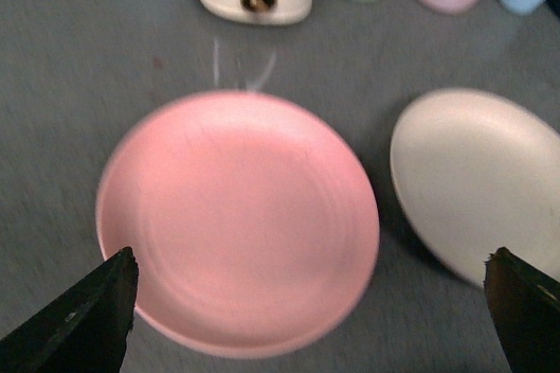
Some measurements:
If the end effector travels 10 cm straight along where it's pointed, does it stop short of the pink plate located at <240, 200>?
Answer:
yep
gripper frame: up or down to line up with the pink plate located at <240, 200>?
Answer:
It's down in the gripper's frame.
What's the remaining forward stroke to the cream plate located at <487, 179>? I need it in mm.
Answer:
That'd be 288 mm.
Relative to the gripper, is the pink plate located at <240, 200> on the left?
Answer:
yep
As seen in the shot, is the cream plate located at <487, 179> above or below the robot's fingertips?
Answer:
The cream plate located at <487, 179> appears above the robot's fingertips in the shot.
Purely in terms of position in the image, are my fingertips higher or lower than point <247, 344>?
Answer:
The fingertips are higher in the image.
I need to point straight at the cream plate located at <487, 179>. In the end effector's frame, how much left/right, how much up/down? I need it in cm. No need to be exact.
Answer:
Move 21 cm right and 15 cm down.
